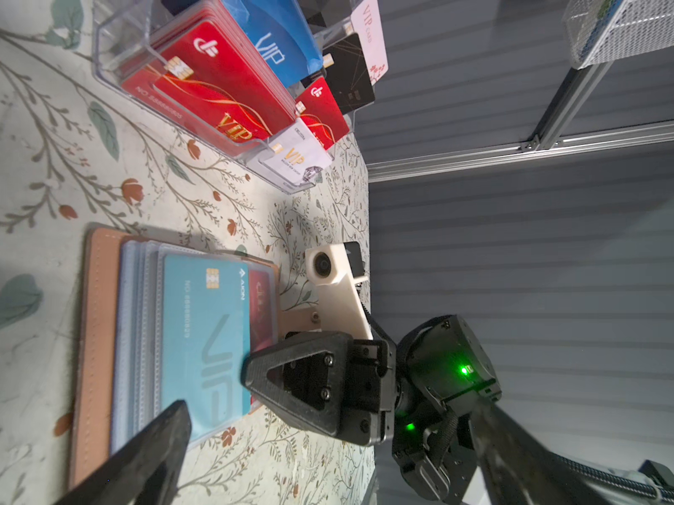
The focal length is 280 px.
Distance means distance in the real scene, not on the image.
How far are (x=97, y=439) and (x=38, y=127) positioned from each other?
0.116 m

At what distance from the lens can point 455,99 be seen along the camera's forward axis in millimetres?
615

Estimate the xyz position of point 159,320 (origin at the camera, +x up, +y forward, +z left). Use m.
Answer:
(-0.030, 0.131, 0.084)

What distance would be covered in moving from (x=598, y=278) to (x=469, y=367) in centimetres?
64.7

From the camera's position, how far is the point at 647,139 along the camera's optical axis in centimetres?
68.9

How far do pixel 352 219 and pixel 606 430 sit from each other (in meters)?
0.674

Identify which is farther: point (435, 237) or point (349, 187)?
point (435, 237)

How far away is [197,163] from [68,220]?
8.4 cm

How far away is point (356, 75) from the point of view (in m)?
0.251

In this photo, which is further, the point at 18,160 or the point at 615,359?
the point at 615,359

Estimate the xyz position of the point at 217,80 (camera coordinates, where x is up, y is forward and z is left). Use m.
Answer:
(0.084, 0.146, 0.062)

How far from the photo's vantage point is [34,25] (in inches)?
4.08

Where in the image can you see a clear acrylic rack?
(108, 57)

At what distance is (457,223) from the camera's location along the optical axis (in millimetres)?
781

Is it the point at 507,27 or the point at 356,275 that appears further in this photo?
the point at 507,27

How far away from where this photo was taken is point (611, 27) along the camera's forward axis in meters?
0.330

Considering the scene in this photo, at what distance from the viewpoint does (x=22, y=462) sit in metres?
0.094

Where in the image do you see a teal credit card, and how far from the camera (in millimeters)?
[204, 332], 151 millimeters

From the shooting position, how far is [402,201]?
839mm
